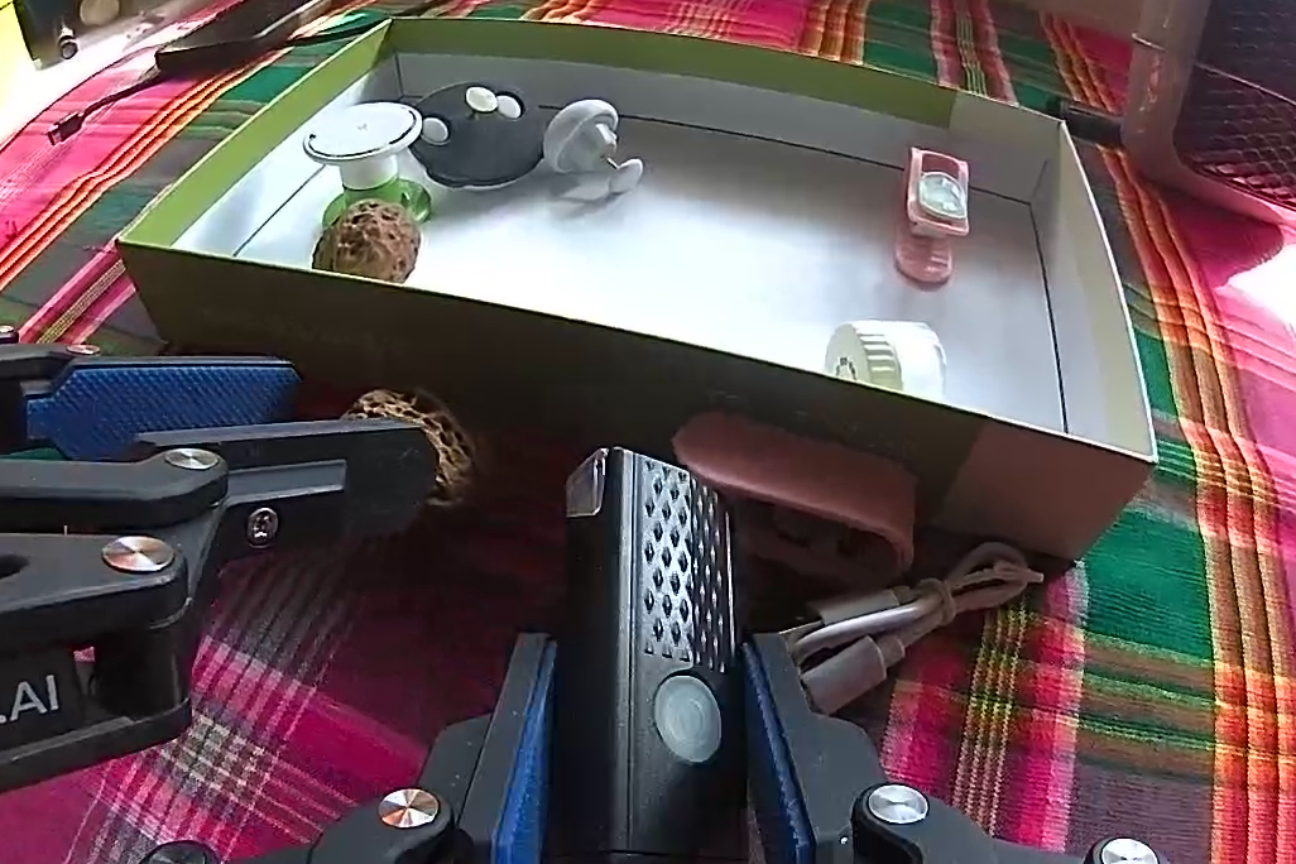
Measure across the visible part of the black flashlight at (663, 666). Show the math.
Actual span: about 2.7 cm
Opposite edges: (556, 666), (737, 666)
Span in pixels = 737 - 556 = 181 px
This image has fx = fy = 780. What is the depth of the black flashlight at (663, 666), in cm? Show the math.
Depth = focal length * actual span / span in pixels = 780 * 2.7 / 181 = 11.6 cm
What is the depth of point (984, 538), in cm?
15.3
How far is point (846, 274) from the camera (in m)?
0.20
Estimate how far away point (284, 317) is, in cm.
16.1
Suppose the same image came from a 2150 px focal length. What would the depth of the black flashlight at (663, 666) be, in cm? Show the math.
Depth = focal length * actual span / span in pixels = 2150 * 2.7 / 181 = 32.1 cm
